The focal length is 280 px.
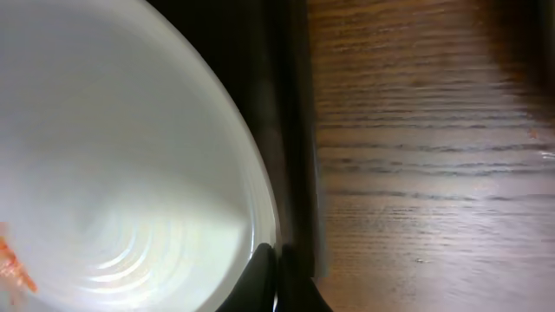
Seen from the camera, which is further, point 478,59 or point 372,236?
point 372,236

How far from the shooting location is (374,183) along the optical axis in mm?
109

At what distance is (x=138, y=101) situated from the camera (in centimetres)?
10.7

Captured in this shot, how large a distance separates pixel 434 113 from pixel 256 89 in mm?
62

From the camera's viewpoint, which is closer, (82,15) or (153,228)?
(82,15)

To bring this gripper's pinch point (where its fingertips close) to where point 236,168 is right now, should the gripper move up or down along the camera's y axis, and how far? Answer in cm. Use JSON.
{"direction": "up", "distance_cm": 3.0}

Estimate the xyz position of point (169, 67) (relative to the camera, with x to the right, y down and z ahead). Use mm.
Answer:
(-38, -32, 101)

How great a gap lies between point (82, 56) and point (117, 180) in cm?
5.0

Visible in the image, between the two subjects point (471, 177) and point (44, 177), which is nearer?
point (471, 177)

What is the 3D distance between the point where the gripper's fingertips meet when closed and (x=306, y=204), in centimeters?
3.0

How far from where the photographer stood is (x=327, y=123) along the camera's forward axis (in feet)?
0.337

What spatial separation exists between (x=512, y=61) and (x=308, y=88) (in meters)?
0.062

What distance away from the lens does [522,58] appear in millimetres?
84

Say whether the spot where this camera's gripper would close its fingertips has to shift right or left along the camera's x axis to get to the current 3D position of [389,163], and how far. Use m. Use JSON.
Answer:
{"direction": "right", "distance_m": 0.043}

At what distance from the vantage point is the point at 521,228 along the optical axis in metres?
0.105

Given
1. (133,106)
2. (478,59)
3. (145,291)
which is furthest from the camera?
(145,291)

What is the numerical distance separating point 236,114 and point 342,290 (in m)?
0.096

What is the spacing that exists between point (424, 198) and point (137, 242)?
0.122 metres

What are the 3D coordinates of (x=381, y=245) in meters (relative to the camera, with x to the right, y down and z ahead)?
(0.045, 0.039, 0.119)

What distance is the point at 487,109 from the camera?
0.299ft

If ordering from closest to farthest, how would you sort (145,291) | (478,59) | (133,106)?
1. (478,59)
2. (133,106)
3. (145,291)

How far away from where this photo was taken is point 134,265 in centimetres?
12.8

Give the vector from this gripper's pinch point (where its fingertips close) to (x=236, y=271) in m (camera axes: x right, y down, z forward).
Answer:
(-0.016, 0.015, 0.025)

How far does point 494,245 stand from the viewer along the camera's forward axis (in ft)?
0.361

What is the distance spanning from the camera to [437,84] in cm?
9.1

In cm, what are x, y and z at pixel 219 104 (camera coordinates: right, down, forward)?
(-2.0, -1.9, 10.4)

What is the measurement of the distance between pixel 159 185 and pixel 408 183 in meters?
0.098
